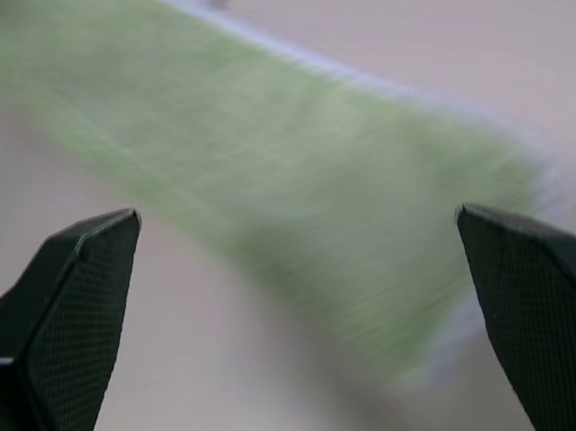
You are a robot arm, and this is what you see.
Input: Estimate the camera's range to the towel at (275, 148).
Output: approx. 19.5 centimeters
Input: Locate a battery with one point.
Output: I don't see any battery in this image.
